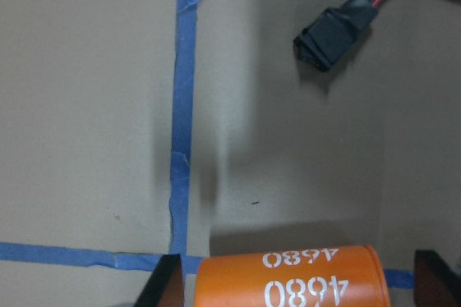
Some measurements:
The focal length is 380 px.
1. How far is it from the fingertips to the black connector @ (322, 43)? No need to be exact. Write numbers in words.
Four inches.
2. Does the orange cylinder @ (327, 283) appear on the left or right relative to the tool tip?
Right.
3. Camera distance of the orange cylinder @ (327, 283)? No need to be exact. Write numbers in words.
Six inches.
